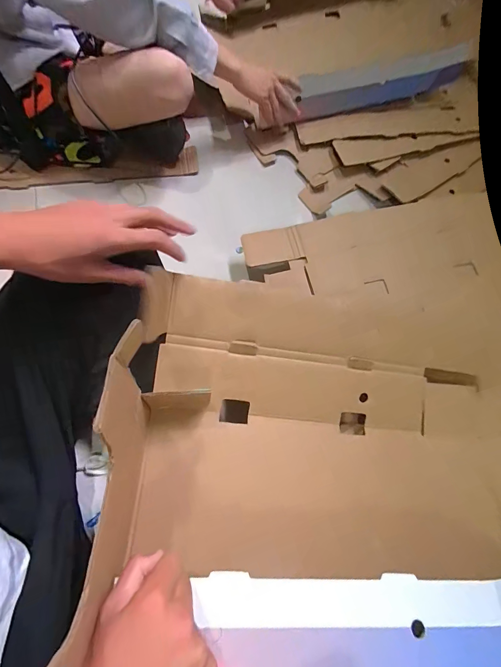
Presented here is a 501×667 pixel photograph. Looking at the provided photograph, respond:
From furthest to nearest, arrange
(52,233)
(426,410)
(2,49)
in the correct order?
1. (2,49)
2. (426,410)
3. (52,233)

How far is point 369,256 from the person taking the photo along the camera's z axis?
634 millimetres

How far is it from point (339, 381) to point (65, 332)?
376 millimetres

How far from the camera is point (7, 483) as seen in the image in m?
0.382

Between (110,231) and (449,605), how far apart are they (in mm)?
503

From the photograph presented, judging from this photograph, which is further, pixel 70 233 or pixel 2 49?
pixel 2 49

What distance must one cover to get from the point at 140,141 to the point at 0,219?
1.679ft

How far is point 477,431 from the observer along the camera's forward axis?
0.498m

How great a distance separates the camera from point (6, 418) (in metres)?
0.399

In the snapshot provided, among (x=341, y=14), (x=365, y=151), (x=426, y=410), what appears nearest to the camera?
(x=426, y=410)

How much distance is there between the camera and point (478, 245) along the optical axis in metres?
0.651

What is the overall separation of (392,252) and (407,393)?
28.4cm

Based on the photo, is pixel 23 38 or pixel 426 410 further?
pixel 23 38

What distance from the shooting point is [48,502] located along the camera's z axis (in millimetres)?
391

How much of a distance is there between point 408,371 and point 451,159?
2.093ft

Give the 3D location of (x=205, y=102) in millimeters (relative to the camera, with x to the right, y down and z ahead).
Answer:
(-105, -536, 775)

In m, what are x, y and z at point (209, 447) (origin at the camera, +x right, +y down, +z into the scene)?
(-0.054, 0.151, 0.441)

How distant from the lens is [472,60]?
0.798m

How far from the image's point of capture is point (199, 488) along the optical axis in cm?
42.0

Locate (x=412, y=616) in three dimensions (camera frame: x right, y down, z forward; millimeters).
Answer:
(160, 279, 330)

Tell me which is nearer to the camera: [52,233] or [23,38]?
[52,233]

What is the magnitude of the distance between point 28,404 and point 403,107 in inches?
39.27

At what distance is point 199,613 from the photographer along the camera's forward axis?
0.305m
